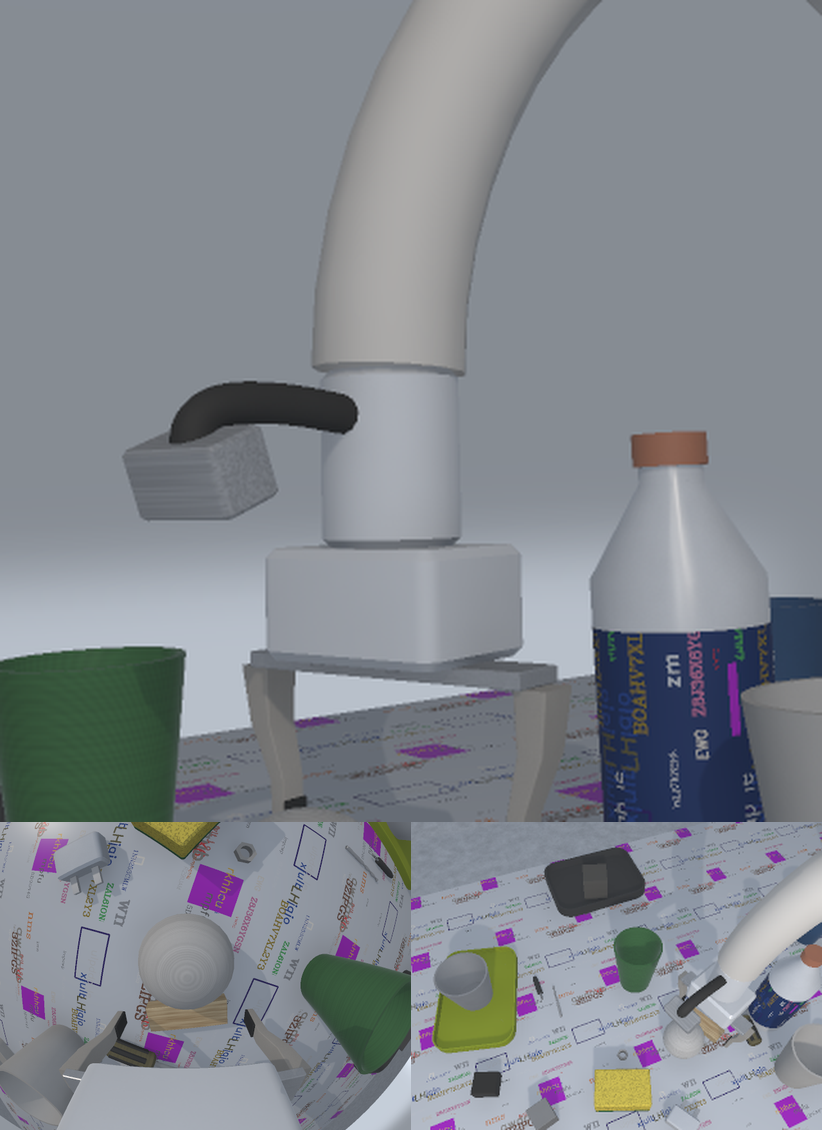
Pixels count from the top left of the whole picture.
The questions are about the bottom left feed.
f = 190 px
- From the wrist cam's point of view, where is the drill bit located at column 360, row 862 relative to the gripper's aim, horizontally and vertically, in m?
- The offset is 0.198 meters right and 0.159 meters up.
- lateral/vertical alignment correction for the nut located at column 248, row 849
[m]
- Move 0.054 meters right and 0.137 meters up to align with the nut located at column 248, row 849.
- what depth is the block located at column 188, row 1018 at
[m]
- Maybe 0.172 meters.
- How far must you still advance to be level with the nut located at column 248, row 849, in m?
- Around 0.033 meters to go.
